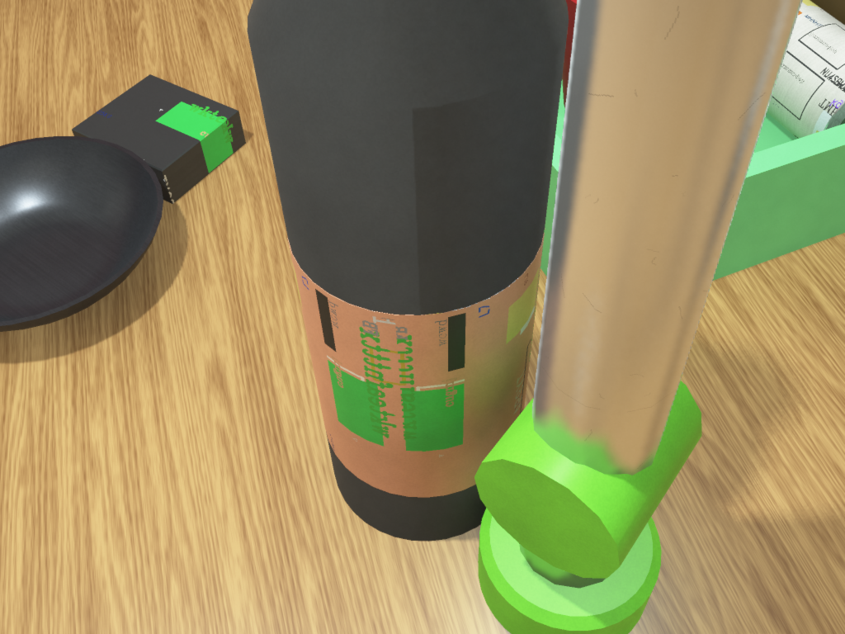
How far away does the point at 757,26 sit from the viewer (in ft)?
0.51

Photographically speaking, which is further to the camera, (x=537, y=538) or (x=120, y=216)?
(x=120, y=216)

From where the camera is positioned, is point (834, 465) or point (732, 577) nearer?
point (732, 577)

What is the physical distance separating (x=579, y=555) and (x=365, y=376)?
93 mm

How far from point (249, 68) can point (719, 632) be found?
1.580ft

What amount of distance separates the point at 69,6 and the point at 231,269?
0.34 metres

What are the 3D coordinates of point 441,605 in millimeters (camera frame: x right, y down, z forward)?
(8, 122, 368)

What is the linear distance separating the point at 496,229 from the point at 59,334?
1.019ft

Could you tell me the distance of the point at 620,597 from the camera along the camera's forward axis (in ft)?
1.09

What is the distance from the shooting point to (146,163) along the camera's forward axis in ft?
1.66

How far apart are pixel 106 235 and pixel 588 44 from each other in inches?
16.00

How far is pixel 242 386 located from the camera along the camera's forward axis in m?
0.45

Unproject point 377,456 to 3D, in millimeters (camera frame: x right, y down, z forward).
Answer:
(-18, 55, 340)

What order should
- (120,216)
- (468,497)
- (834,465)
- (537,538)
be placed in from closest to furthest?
(537,538) < (468,497) < (834,465) < (120,216)

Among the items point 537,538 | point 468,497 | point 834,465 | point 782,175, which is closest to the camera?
point 537,538

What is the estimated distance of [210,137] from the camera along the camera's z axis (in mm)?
541

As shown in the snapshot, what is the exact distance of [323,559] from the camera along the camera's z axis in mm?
383

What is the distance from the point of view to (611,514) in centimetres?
26.7

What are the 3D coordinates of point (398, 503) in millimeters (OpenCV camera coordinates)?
(-10, 78, 363)

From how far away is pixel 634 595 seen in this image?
1.094ft

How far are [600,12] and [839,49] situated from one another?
416 millimetres

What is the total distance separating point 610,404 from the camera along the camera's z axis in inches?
9.58
